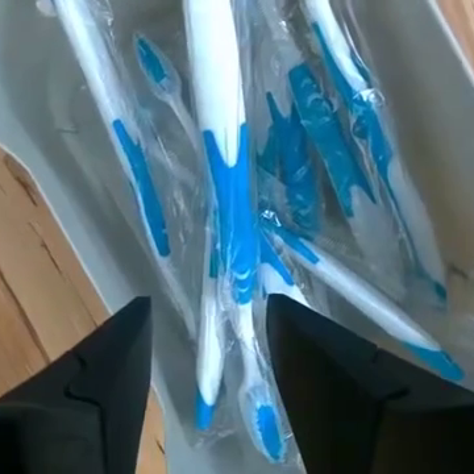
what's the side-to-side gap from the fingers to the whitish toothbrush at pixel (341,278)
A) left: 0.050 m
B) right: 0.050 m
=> B
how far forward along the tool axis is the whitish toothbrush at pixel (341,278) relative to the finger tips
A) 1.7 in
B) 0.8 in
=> A
